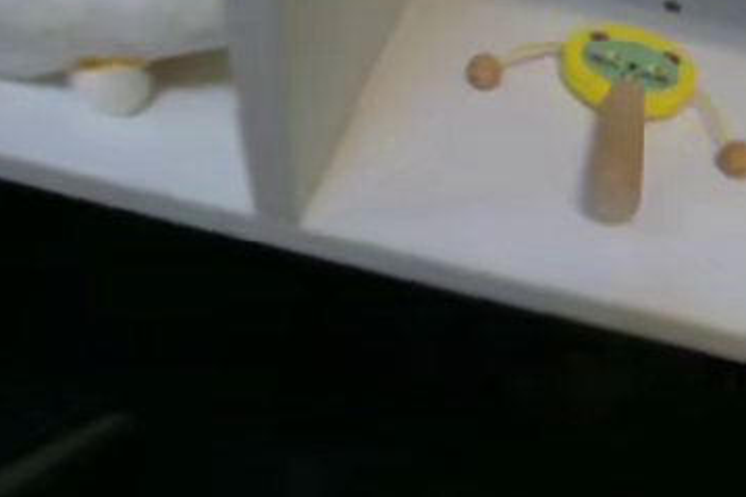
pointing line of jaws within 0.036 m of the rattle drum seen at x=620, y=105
no

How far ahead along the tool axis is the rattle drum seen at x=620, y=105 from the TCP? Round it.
about 15 cm

